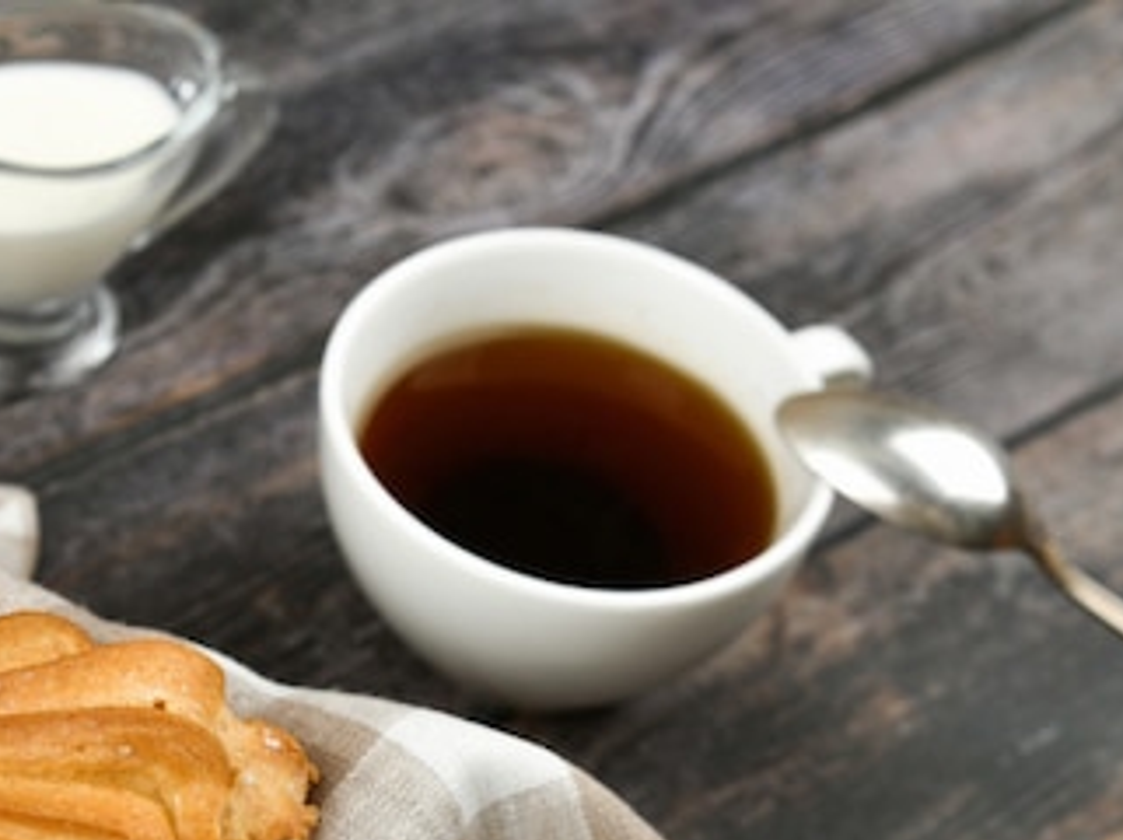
Can you estimate how long the black coffee at pixel (571, 460) is? In inches, please. Digits only. 2.8
How much jaw opening does the white ceramic cup at pixel (523, 607) require? In inches, please. Digits only. 3.3
Could you tell me how far apart the black coffee at pixel (571, 460) and the white ceramic cup at pixel (523, 607) really are? In inches, please. Digits only. 2.3
